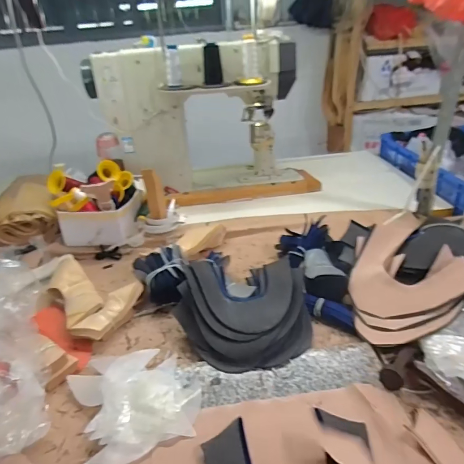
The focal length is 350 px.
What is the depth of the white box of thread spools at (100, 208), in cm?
94.3
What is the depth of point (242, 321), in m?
0.592
